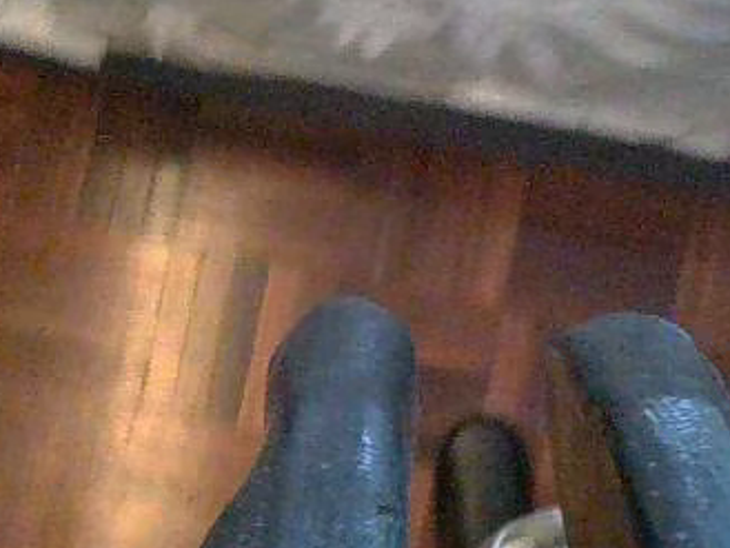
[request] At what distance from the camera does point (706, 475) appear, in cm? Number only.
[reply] 6.5
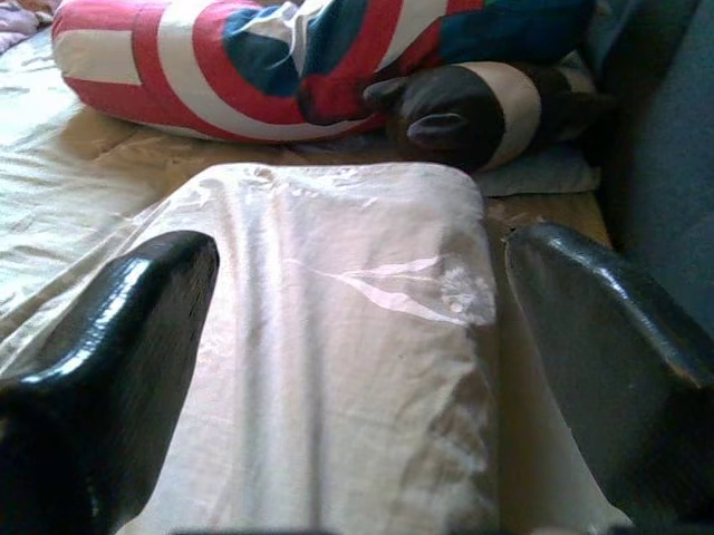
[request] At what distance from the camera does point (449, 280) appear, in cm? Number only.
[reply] 35.8
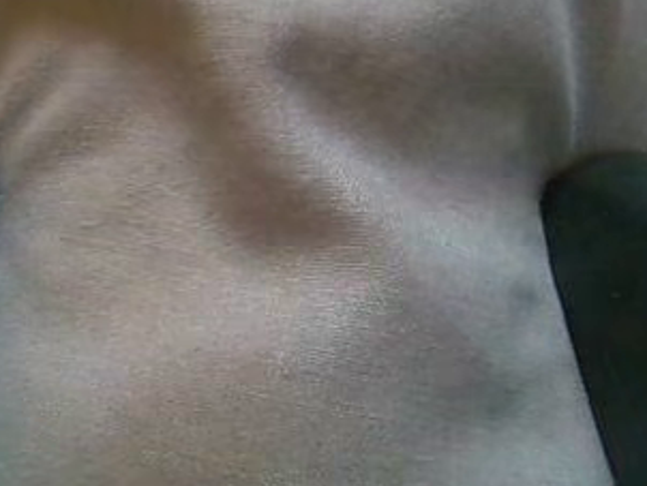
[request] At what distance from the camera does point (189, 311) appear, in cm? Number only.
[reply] 7.9
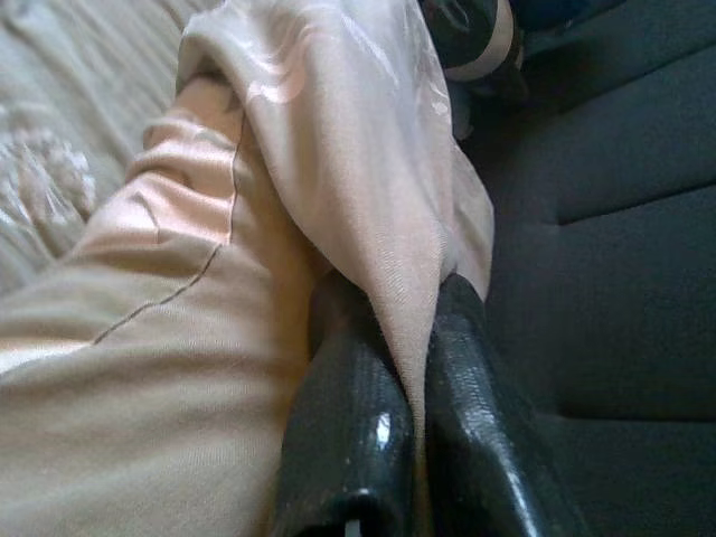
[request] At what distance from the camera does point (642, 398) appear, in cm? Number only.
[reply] 39.0
